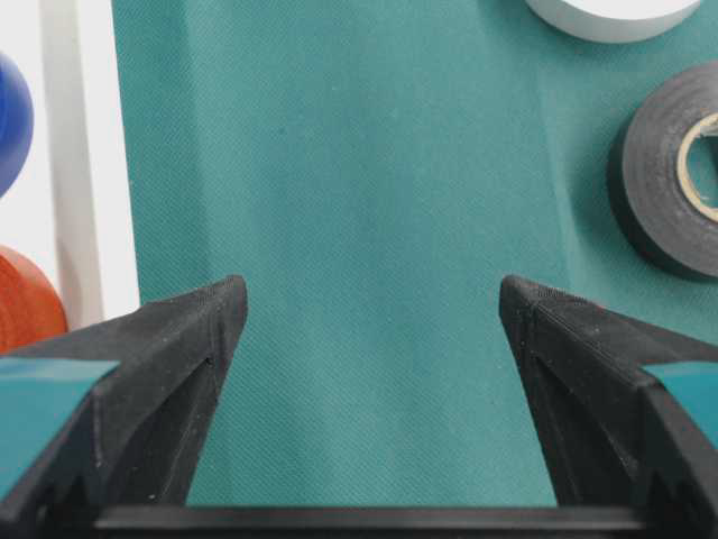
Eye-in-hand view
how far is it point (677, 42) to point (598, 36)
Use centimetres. approx. 2.9 centimetres
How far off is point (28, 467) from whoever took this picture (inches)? approx. 3.1 inches
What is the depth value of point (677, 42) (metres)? approx. 0.245 metres
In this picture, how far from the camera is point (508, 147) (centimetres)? approx. 24.4 centimetres
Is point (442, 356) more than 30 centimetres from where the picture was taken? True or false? false
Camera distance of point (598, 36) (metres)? approx. 0.241 metres
